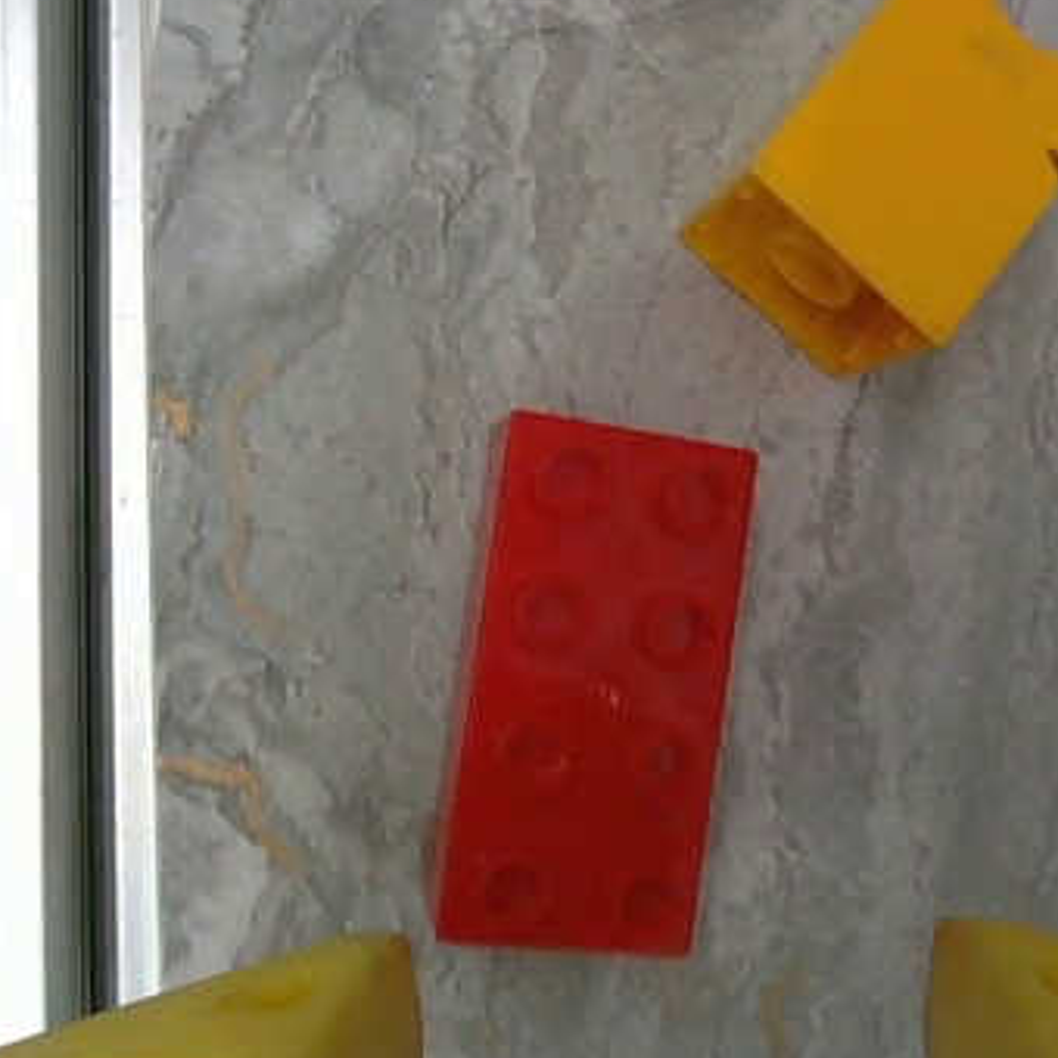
<question>Facing the lens head-on, would the orange brick at <894, 157> be off to your right or left?</question>
<answer>left</answer>
<question>In the camera's image, would moving the orange brick at <894, 157> straight to the right head it toward the flat red brick at <592, 683>?</question>
<answer>no</answer>
<question>Scanning the photo from top to bottom, which of the flat red brick at <592, 683> or the orange brick at <894, 157> would you reach last?</question>
<answer>the flat red brick</answer>
